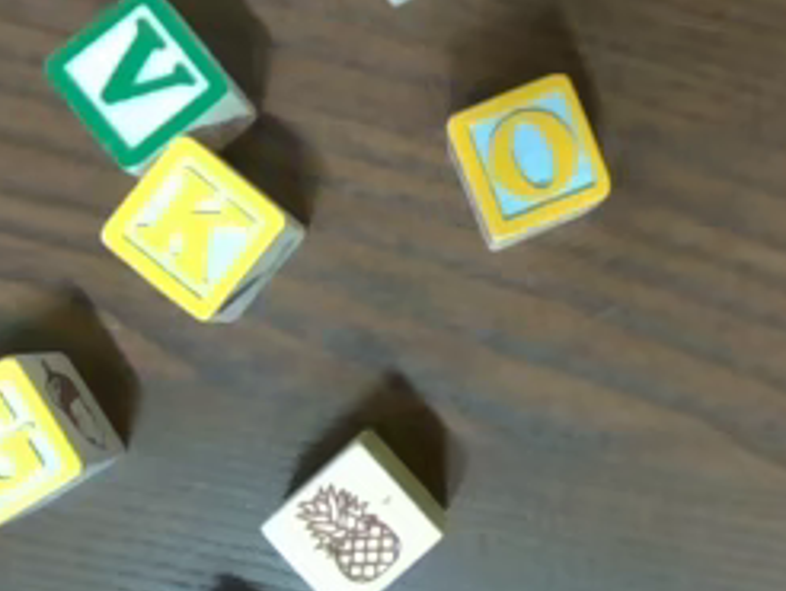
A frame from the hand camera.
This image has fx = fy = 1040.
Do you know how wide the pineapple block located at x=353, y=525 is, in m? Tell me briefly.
In reality, the pineapple block located at x=353, y=525 is 0.033m wide.
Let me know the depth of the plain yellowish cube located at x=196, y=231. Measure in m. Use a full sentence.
The camera is separated from the plain yellowish cube located at x=196, y=231 by 0.227m.
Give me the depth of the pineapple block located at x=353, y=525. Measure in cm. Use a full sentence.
The pineapple block located at x=353, y=525 is at a depth of 23.3cm.
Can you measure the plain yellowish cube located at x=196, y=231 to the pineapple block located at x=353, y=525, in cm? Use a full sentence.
The distance from the plain yellowish cube located at x=196, y=231 to the pineapple block located at x=353, y=525 is 7.3cm.
